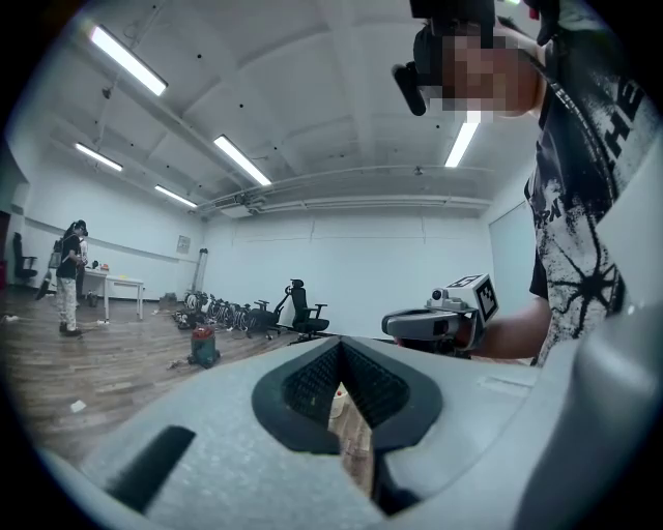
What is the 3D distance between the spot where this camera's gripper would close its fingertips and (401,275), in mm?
3029

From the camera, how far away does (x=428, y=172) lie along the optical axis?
2.602 metres

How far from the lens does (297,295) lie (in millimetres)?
2620

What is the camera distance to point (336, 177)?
2998 millimetres

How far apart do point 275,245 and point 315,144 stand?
95.52 inches

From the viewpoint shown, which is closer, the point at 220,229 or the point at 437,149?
the point at 437,149

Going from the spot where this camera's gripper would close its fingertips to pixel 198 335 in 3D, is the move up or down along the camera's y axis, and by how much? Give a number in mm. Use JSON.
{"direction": "down", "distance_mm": 781}

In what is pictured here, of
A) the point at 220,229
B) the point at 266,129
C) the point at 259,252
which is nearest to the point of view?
the point at 266,129

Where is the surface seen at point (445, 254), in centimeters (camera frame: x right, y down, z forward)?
(213.2, -17.7, 273.3)

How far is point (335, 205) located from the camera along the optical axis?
306.4 centimetres

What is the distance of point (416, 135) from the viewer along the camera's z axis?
7.038 feet

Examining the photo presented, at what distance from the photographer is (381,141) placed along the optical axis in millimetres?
2440

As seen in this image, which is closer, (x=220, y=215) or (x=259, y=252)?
(x=259, y=252)

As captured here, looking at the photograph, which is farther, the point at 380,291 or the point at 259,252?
the point at 259,252

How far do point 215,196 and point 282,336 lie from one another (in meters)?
4.269

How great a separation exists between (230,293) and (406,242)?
448.5cm

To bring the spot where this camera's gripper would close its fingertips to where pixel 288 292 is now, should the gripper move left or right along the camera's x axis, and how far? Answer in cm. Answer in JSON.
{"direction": "left", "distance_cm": 98.1}

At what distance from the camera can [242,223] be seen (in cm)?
413.2

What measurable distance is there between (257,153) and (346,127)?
183.5cm

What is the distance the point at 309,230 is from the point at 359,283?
65.59 inches

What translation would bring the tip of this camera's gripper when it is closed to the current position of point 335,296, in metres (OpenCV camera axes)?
(-0.047, 0.616, 2.993)

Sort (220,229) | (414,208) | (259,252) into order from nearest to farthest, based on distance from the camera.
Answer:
(414,208), (259,252), (220,229)

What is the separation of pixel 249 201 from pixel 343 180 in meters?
2.356

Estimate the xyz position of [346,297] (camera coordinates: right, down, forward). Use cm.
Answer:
(18.5, 67.9, 304.6)

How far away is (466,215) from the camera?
9.020 feet

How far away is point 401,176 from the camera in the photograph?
291.0cm

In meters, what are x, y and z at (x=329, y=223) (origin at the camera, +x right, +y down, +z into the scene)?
(-0.160, -0.902, 3.468)
